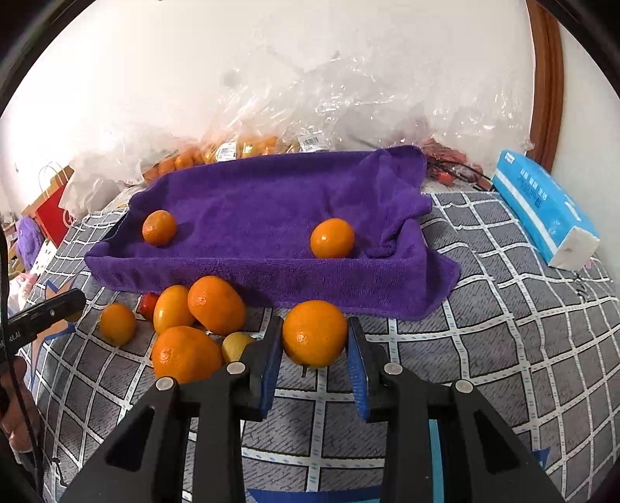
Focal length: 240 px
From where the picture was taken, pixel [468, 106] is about 30 centimetres away.
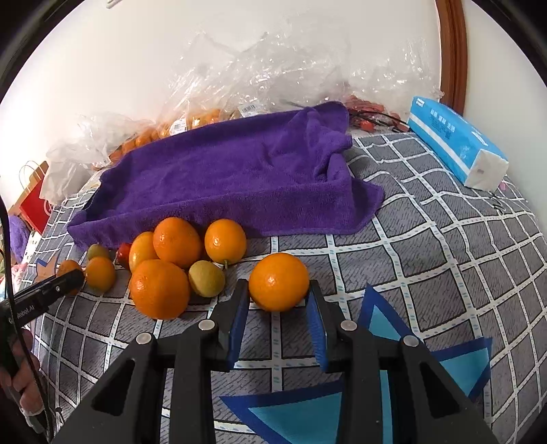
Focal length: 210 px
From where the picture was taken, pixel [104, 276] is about 14 centimetres away.
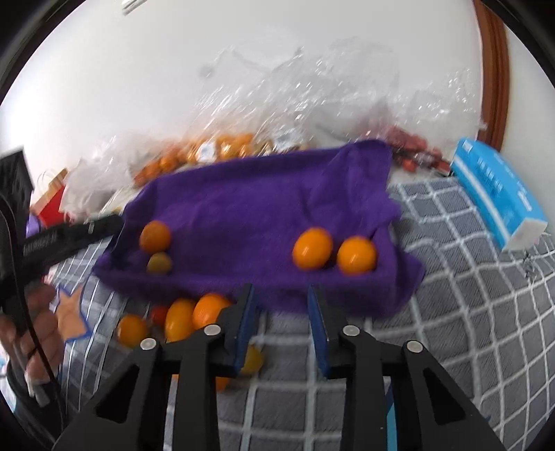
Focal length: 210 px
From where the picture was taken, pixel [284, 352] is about 14 centimetres away.
